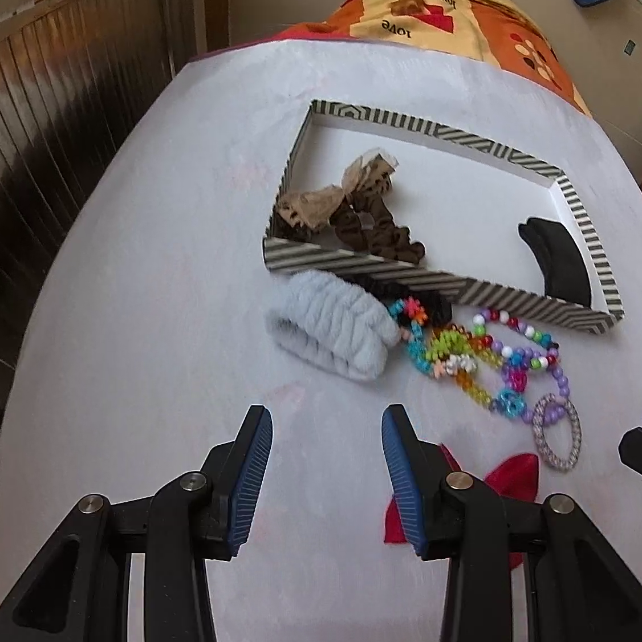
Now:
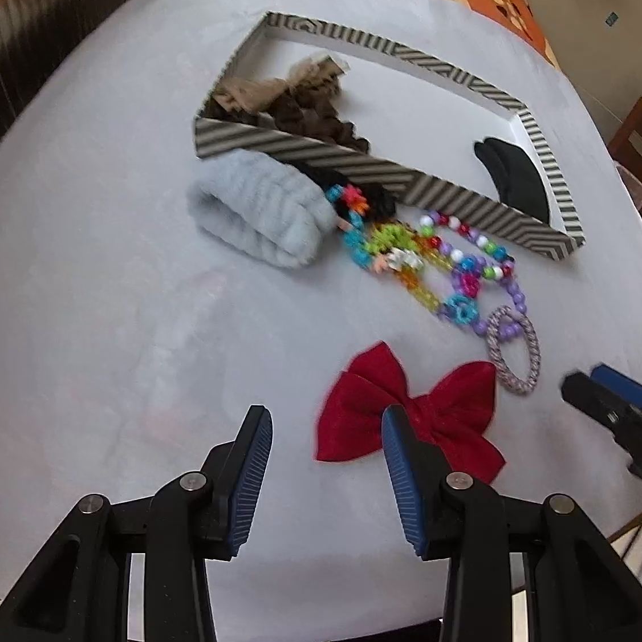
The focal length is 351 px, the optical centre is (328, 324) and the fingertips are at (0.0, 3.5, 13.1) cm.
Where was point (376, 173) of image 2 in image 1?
[433, 282]
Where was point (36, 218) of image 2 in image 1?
[116, 328]
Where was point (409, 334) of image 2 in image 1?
[464, 431]
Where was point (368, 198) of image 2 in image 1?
[427, 308]
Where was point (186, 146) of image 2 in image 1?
[256, 260]
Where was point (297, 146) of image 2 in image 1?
[361, 263]
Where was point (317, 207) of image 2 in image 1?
[383, 327]
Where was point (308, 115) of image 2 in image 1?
[365, 220]
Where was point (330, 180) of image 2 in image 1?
[392, 293]
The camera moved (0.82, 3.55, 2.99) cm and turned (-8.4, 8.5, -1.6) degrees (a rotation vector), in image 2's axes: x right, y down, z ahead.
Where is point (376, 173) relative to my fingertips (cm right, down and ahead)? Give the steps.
In image 1: (433, 282)
Lens distortion: too large to triangulate
Depth: about 21.5 cm
Right of the camera: about 3.2 cm
Down from the camera: about -9.9 cm
Offset = (right, down, depth) - fingertips = (3.2, -9.9, 21.5) - (0.0, 3.5, 13.1) = (3.2, -13.4, 8.4) cm
Would closing now pinch that exact spot? no
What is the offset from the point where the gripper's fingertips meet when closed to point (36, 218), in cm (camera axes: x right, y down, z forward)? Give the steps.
In image 1: (116, 328)
Lens distortion: too large to triangulate
Depth: about 16.6 cm
Right of the camera: about -19.5 cm
Down from the camera: about -7.1 cm
Offset = (right, down, depth) - fingertips = (-19.5, -7.1, 16.6) - (0.0, 3.5, 13.1) = (-19.5, -10.6, 3.5) cm
Would closing now pinch that exact spot? no
